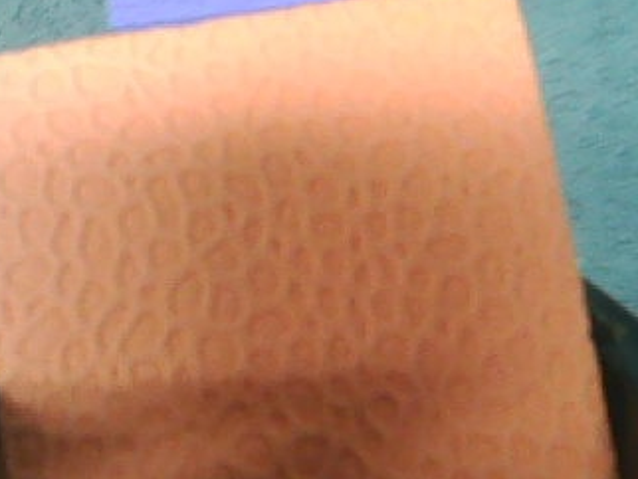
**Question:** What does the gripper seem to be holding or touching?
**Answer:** an orange object with a bumpy surface

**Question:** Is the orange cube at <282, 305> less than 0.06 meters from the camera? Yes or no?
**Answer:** No

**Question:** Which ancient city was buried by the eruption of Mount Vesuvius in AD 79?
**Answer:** The Roman city of Pompeii was buried by that eruption, along with nearby towns such as Herculaneum.

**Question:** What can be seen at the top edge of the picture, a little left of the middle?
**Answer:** It is part of a plain bluish-purple object, with the rest out of view.

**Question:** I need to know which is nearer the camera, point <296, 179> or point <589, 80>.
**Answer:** point <296, 179>

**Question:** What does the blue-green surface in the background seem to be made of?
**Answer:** carpet or a similar fabric

